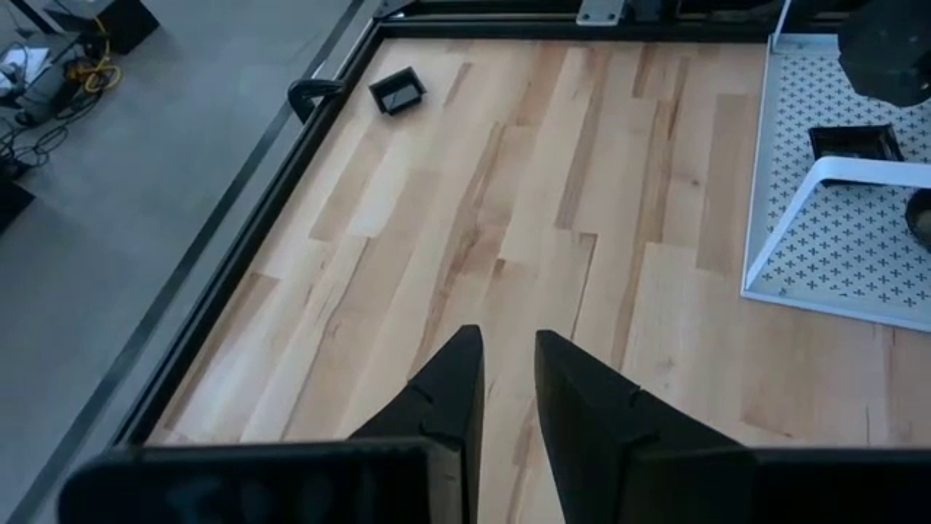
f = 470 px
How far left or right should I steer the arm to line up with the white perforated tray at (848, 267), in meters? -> Right: 0.30 m
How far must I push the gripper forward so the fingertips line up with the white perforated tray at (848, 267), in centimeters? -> 26 cm
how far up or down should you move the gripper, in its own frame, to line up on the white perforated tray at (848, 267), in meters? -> Down: 0.07 m
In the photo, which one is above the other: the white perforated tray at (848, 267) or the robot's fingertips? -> The white perforated tray at (848, 267)
